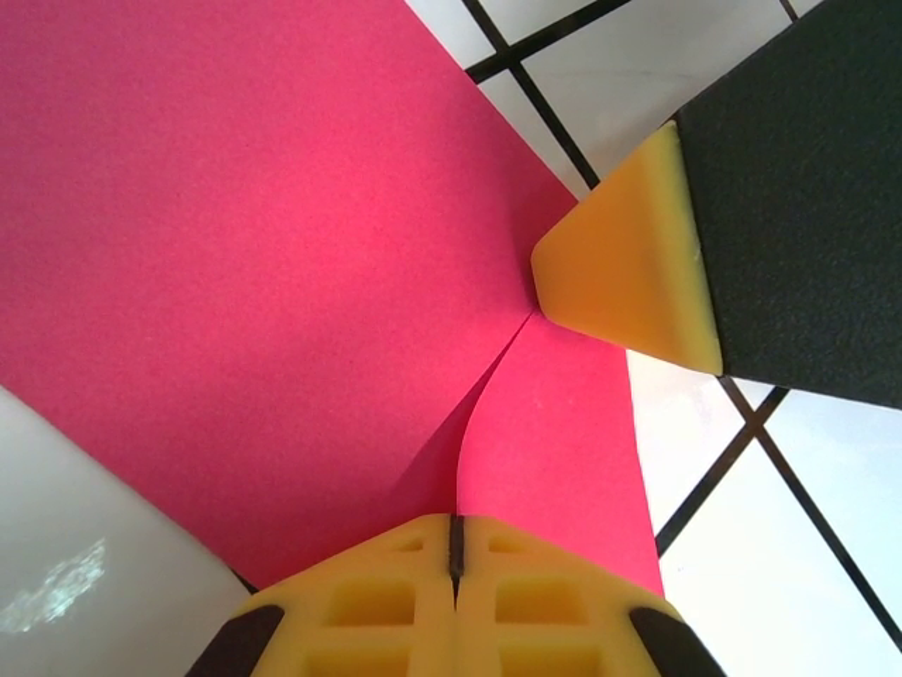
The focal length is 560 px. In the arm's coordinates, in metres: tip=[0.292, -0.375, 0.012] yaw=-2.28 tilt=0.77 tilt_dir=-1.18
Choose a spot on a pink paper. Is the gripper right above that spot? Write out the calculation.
Pink paper: pixel (550, 461)
Going straight down, the gripper lands at: (448, 542)
Offset right in the picture ≈ 0.020 m
Offset up in the picture ≈ 0.013 m
Picture right, in the arm's axes = (cos(yaw), sin(yaw)) = (cos(-2.28), sin(-2.28)) = (-0.651, -0.759)
Picture up, in the arm's axes = (-sin(yaw), cos(yaw)) = (0.759, -0.651)
Move = offset right × picture right + offset up × picture up = 0.020 × (-0.651, -0.759) + 0.013 × (0.759, -0.651) = (-0.003, -0.024) m
New position = tip + move = (0.292, -0.375) + (-0.003, -0.024) = (0.289, -0.399) m
Distance to move = √((-0.003)² + (-0.024)²) = 0.024 m
Lined up (within 0.02 m)? 0.024 ≥ 0.02, so no
